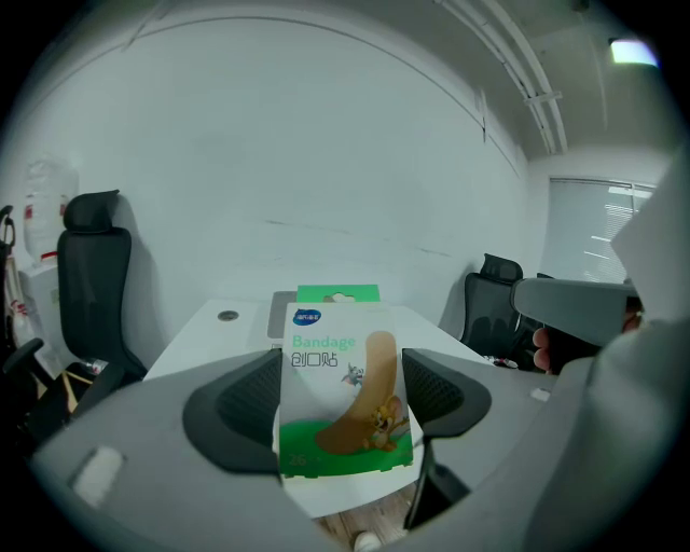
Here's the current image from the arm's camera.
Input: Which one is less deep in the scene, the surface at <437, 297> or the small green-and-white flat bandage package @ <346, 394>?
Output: The small green-and-white flat bandage package @ <346, 394>.
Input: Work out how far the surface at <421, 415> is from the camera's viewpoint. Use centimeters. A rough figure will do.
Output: 6 cm.
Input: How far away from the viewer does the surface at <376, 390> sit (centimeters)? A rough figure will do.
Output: 8 cm.
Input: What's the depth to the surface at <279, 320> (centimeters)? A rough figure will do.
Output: 35 cm.
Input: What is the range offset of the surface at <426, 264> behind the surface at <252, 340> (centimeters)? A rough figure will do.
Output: 45 cm.
